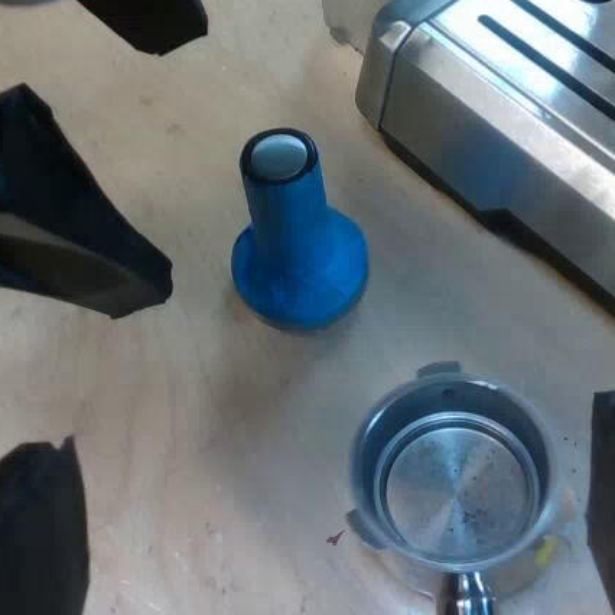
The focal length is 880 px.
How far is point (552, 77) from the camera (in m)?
0.298
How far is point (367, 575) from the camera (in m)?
0.274
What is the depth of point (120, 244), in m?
0.198
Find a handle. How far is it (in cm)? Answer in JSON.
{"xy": [465, 594], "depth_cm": 24.3}
